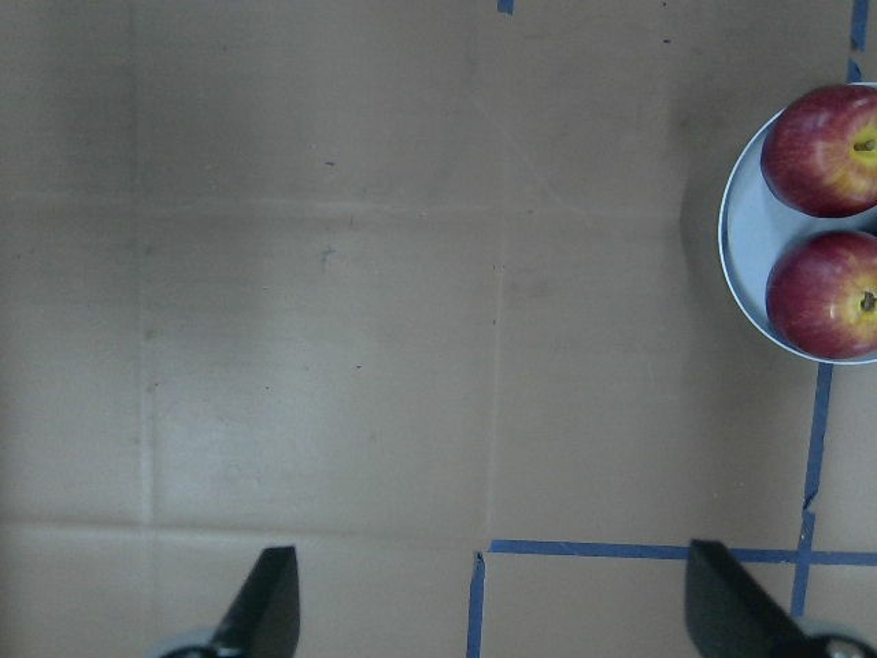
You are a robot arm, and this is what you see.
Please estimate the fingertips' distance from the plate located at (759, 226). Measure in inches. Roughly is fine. 14
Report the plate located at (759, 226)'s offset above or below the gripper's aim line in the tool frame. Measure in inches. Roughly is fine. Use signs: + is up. 4
